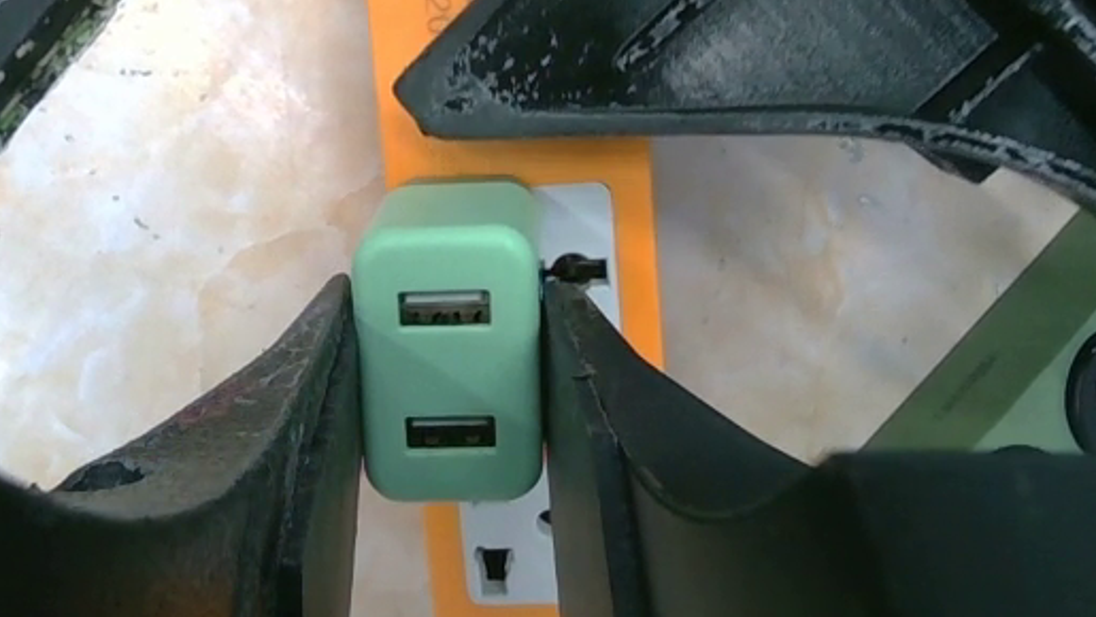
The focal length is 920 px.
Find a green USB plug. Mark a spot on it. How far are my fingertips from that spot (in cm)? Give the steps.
Where the fingertips would meet: at (463, 299), depth ~ 14.9 cm
Green USB plug: at (445, 284), depth ~ 12.5 cm
Forward = object depth - fingertip depth = 12.5 - 14.9 = -2.4 cm
Right of the fingertips ~ -0.2 cm
Down from the fingertips ~ -0.5 cm
Straight-line distance = sqrt(forward**2 + right**2 + down**2) = sqrt((-2.4)**2 + (-0.2)**2 + (-0.5)**2) = 2.5 cm
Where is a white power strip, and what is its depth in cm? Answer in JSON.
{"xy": [503, 526], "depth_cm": 16.7}
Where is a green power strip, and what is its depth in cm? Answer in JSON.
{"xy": [1041, 384], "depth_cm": 22.6}
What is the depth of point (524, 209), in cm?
14.0
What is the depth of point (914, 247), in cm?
24.9
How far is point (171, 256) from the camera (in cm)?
19.4
